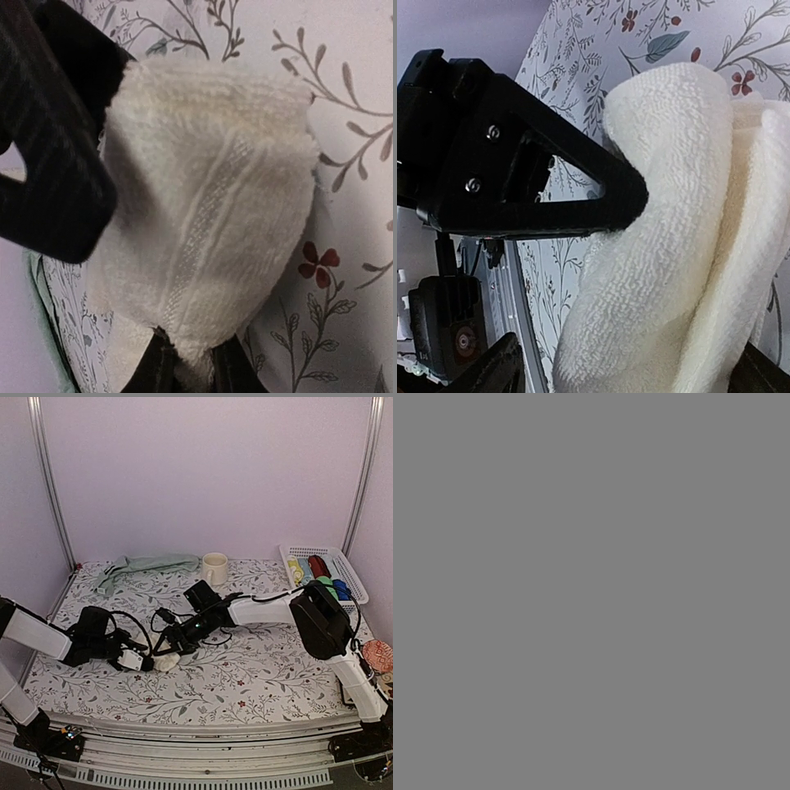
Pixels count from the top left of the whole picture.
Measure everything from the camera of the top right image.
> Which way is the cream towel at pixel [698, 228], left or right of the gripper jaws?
Right.
